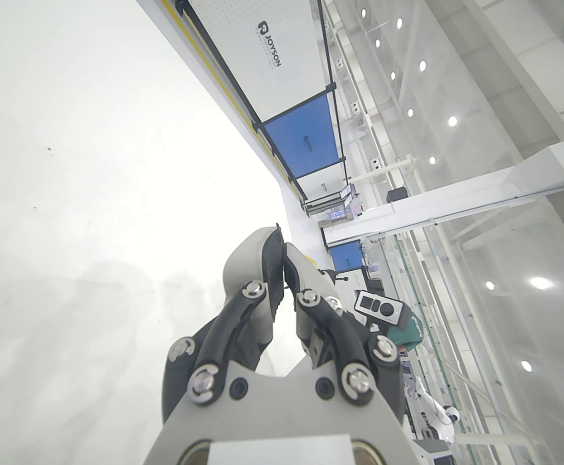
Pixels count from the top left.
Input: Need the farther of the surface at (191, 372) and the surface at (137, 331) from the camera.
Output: The surface at (137, 331).
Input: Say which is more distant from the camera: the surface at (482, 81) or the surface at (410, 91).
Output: The surface at (410, 91).
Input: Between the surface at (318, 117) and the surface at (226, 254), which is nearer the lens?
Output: The surface at (226, 254).
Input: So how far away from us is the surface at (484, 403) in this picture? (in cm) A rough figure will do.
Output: 342 cm.
